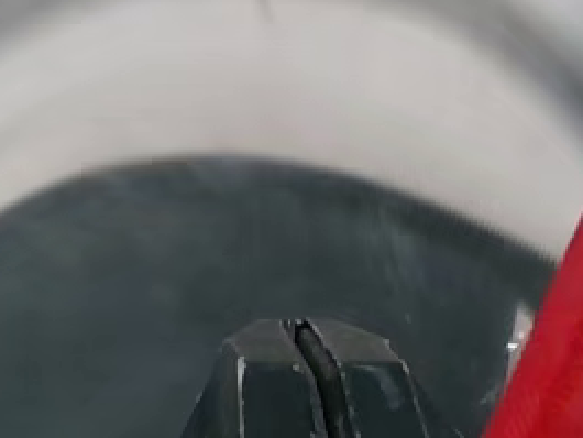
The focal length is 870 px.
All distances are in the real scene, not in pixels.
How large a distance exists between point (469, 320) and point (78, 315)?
0.10m

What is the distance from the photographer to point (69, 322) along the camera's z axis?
0.700 ft

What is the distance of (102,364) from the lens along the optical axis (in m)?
0.20

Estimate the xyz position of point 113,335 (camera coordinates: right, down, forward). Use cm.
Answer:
(-4.4, 2.9, 21.0)

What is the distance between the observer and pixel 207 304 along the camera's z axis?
217mm

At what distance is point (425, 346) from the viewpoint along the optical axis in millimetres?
201

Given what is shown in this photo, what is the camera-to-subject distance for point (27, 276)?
22.8 centimetres

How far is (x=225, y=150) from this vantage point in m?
0.29

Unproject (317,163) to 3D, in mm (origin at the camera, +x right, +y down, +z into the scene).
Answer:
(8, -17, 279)

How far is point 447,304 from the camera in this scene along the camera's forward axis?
0.21 metres

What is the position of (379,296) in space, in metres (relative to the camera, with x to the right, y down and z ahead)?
(0.021, 0.019, 0.215)

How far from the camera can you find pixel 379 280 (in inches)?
8.61

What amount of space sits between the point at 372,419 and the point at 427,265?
15.1cm

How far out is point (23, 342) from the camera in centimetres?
20.7
